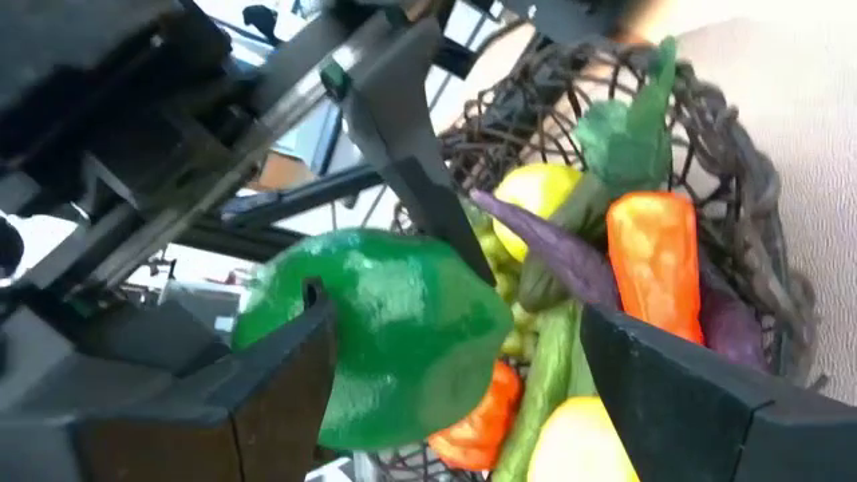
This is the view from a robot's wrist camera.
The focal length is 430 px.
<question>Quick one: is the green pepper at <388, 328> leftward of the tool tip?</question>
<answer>yes</answer>
